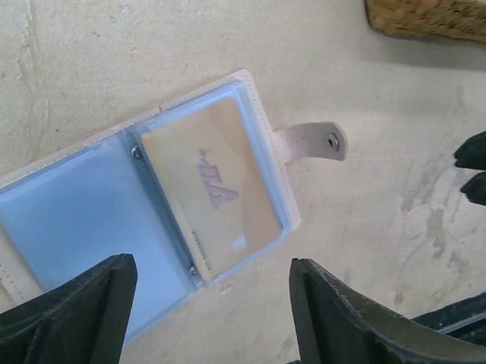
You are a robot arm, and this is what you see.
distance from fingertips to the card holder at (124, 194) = 7 cm
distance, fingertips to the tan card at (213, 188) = 7 cm
